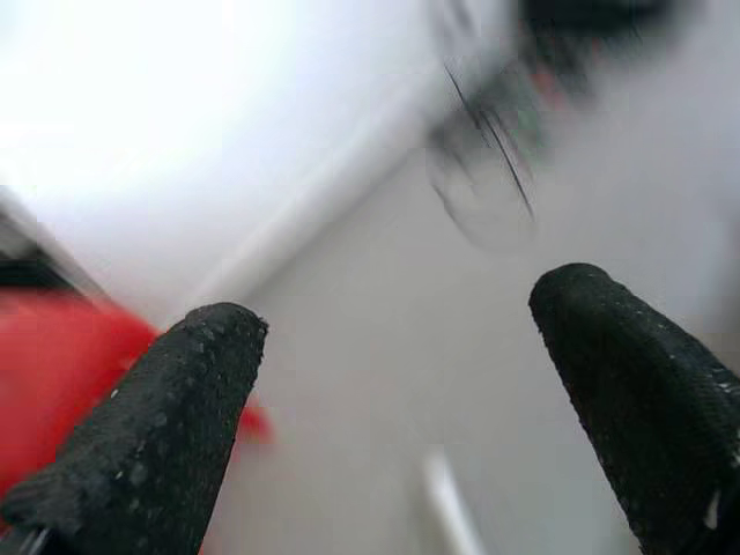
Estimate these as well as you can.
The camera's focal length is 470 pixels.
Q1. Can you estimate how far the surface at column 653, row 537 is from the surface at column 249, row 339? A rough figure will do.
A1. 8 cm

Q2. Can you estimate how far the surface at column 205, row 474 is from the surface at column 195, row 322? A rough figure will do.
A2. 3 cm

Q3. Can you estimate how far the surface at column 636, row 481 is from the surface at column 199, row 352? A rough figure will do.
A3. 7 cm

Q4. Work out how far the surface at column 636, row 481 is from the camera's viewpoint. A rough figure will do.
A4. 7 cm

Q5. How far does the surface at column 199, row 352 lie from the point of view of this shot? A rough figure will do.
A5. 7 cm

